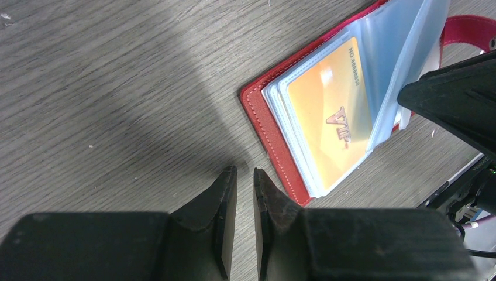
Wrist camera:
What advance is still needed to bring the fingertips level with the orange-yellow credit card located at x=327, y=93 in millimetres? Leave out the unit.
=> 36
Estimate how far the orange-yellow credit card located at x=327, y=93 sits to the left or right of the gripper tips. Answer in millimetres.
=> right 51
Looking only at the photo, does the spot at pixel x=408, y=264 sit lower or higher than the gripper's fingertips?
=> lower
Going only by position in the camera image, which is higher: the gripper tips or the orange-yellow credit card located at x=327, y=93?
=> the orange-yellow credit card located at x=327, y=93
